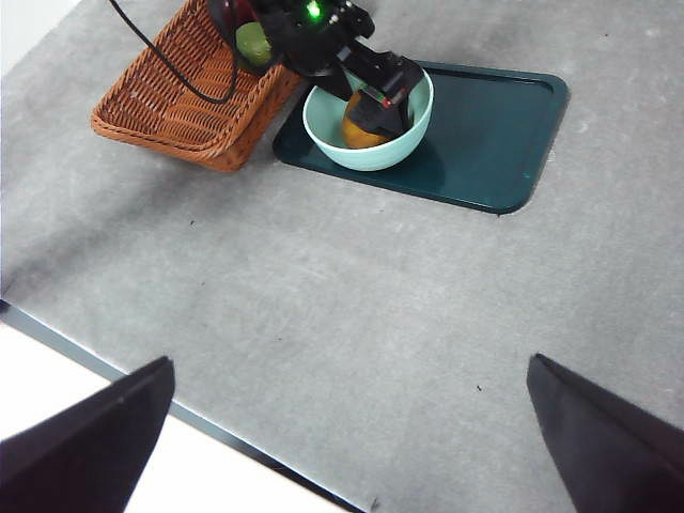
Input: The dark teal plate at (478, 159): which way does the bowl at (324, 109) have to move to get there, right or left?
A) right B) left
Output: A
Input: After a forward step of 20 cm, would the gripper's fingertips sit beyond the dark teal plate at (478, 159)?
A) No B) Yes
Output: A
